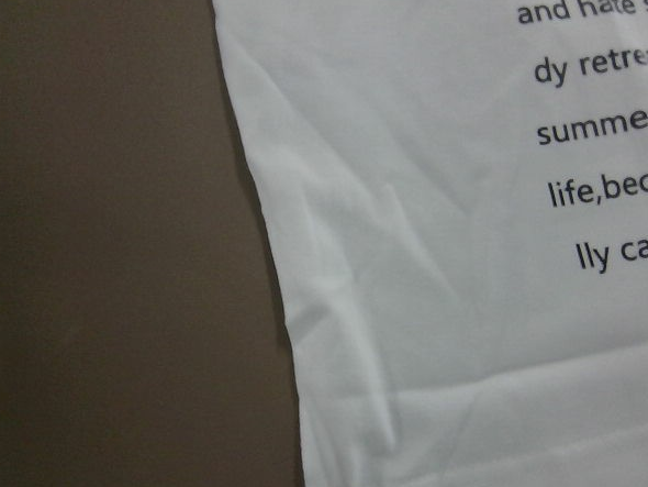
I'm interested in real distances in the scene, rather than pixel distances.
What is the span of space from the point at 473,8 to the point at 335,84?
6.0cm

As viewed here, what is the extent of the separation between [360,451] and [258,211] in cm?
8.4

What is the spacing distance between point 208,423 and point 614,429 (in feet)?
0.434

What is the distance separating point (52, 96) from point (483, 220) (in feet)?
0.501

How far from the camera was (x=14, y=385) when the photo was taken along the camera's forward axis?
15.5 cm

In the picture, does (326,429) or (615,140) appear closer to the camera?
(326,429)

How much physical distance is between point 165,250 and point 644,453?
0.561ft

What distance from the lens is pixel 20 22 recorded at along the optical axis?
17.6cm

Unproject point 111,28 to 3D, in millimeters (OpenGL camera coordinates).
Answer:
(-74, 75, -179)

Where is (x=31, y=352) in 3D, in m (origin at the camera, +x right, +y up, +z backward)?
(-0.092, -0.034, -0.157)

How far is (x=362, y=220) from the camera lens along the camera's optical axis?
0.564 ft

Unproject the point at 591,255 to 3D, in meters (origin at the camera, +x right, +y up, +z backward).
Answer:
(0.092, -0.004, -0.177)

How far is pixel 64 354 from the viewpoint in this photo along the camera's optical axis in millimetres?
158

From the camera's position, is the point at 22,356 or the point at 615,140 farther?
the point at 615,140

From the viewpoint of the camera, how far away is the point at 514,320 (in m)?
0.171

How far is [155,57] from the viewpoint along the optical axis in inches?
7.01

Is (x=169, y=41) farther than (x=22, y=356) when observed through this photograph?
Yes

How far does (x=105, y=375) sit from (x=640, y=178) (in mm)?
194

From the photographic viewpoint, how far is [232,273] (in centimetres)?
16.7

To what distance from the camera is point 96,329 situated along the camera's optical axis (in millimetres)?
160

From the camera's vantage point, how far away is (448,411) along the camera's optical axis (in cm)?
16.4
